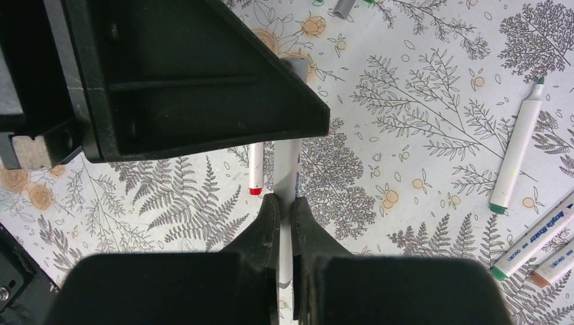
Pixel (290, 106) is how far from the camera?

roughly 116 mm

which is deeper pixel (172, 179) or pixel (267, 114)

pixel (172, 179)

Please report the distance between the lens and pixel (533, 265).

roughly 242 mm

Which would the camera see as farther away: pixel (130, 139) or pixel (449, 206)?

pixel (449, 206)

